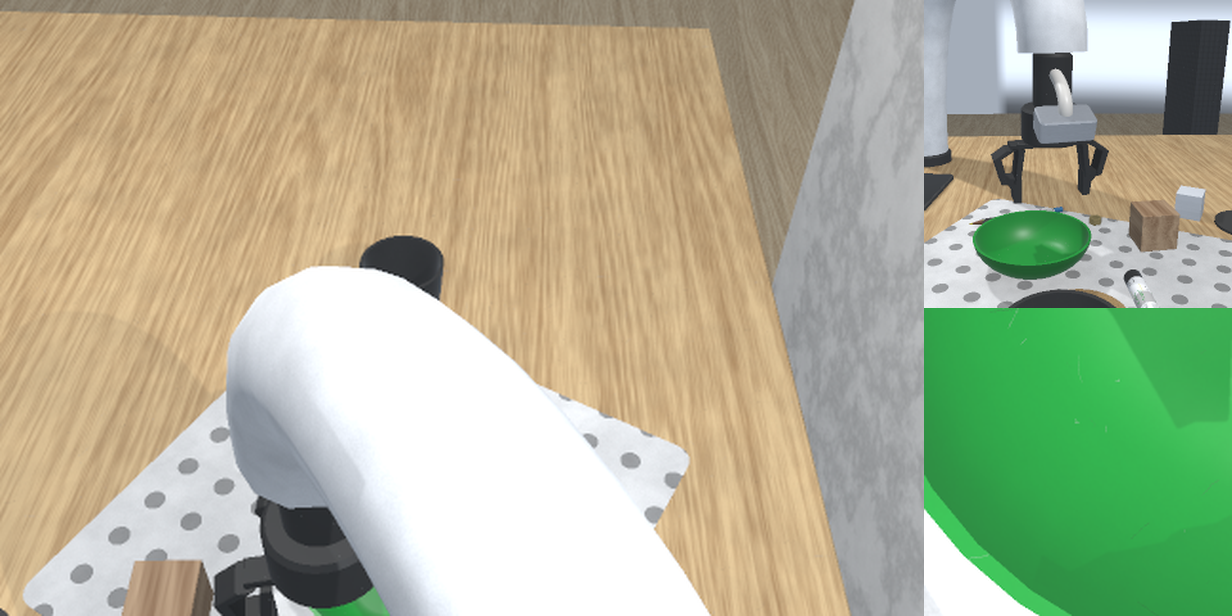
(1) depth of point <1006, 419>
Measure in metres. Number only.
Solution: 0.144
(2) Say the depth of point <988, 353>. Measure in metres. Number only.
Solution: 0.142
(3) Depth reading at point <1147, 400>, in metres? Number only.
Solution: 0.155
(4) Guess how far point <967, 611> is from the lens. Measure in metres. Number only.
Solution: 0.180
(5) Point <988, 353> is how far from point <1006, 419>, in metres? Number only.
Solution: 0.011
